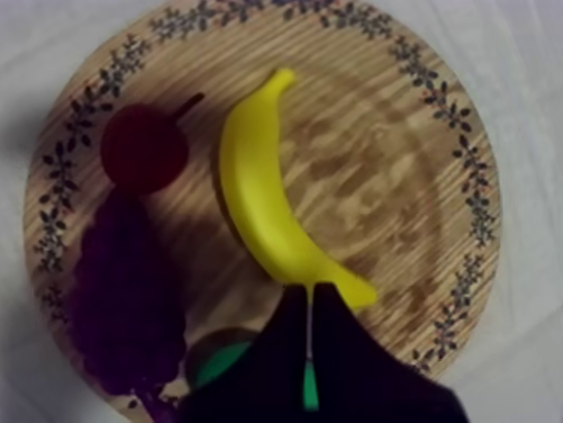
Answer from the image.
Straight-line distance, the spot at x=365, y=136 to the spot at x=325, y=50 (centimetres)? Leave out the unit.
6.2

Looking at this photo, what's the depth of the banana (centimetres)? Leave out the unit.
24.2

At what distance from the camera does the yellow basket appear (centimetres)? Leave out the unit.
yellow basket not visible

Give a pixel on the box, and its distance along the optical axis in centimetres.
box not found

